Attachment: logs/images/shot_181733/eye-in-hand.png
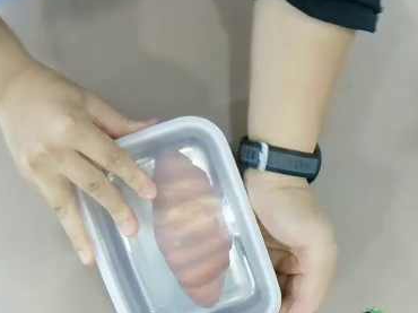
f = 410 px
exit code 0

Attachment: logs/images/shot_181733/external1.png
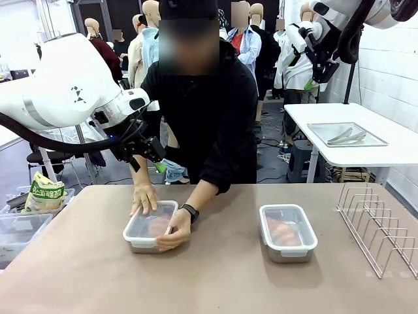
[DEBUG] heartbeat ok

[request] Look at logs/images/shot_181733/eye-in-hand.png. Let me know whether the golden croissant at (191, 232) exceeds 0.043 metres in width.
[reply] Yep.
